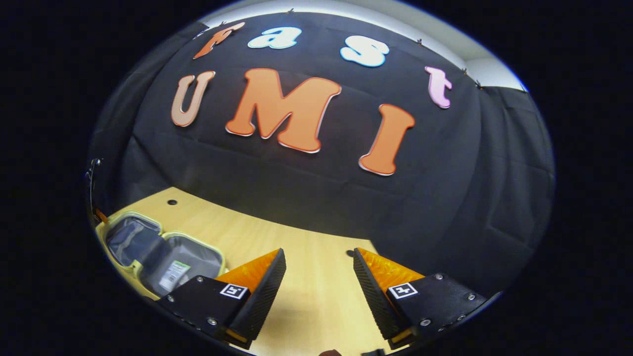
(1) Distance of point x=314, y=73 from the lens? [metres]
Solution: ~0.432 m.
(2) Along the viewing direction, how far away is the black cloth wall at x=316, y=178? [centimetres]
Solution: ~56.8 cm.
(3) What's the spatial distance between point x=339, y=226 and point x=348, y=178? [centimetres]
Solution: ~24.7 cm.
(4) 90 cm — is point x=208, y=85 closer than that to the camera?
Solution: Yep.
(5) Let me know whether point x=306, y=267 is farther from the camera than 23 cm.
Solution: Yep.
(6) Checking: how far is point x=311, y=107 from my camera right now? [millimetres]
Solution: ~472 mm.
